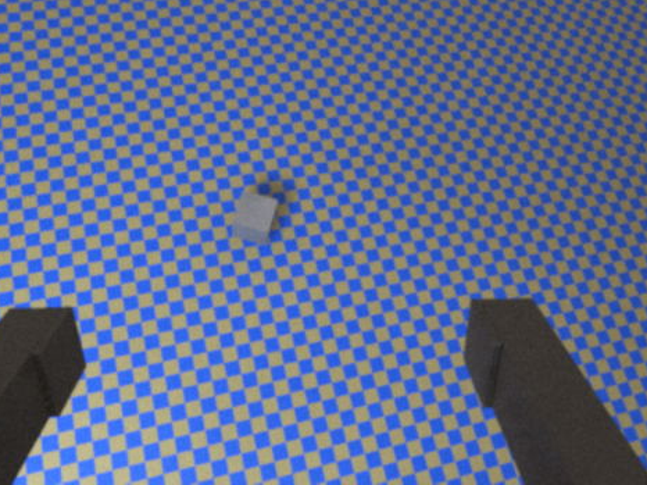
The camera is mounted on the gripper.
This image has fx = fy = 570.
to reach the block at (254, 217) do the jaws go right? no
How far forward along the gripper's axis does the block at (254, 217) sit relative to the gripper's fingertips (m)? 0.224m
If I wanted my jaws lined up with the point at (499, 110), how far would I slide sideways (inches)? 6.6in right
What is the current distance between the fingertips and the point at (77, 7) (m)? 0.408m
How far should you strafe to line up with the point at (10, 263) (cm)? 18.6cm left
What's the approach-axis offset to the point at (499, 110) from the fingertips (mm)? 344mm
